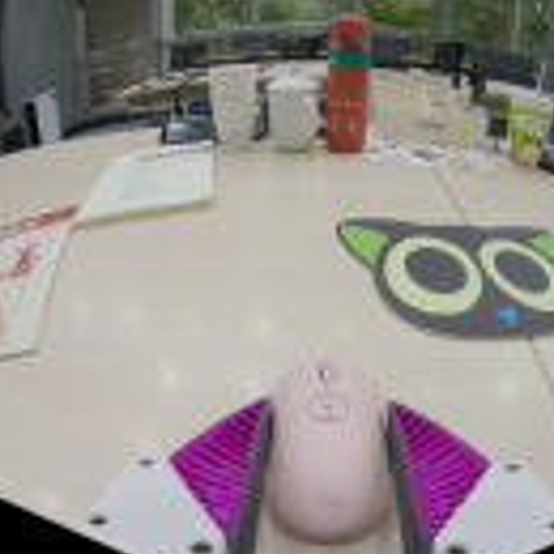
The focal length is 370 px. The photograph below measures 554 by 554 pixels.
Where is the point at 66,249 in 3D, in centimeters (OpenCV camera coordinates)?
(-23.7, -2.9, 36.6)

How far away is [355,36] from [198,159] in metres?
0.296

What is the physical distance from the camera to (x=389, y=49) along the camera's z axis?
246.6cm

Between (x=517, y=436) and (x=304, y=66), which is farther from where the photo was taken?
(x=304, y=66)

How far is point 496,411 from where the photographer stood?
0.186 metres

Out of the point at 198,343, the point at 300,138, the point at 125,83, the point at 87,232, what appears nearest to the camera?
the point at 198,343

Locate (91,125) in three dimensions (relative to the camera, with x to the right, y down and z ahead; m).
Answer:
(-2.740, -2.109, 4.551)

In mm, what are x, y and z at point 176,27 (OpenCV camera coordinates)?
(-1545, -3448, 4239)

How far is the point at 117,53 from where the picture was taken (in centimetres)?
427.9

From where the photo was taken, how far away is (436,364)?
0.222m

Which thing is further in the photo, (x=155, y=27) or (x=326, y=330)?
(x=155, y=27)

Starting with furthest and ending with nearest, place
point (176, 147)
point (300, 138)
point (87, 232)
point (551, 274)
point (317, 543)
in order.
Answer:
point (176, 147), point (300, 138), point (87, 232), point (551, 274), point (317, 543)

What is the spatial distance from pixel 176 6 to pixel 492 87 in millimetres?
4563

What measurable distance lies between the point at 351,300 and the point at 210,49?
5.242m

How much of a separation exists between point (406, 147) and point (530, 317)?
0.429m

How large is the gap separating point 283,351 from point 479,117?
23.94 inches

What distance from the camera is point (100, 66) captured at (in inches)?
172.12

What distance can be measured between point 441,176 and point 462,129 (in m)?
0.201

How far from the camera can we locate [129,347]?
0.823ft

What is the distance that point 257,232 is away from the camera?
0.369m

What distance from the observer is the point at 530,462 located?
0.153m

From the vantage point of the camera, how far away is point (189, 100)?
161.8 cm

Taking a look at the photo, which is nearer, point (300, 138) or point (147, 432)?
point (147, 432)
